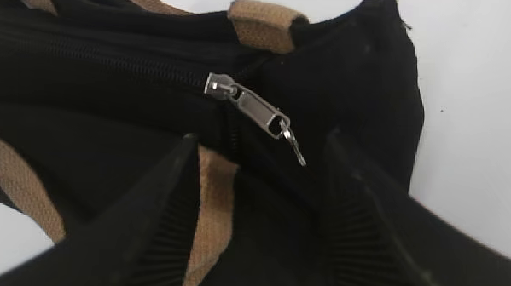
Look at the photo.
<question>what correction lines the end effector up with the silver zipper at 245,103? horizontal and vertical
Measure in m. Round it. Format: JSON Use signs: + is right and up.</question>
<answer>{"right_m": 0.00, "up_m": 0.01}</answer>
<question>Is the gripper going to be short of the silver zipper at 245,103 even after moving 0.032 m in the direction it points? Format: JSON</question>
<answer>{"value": false}</answer>
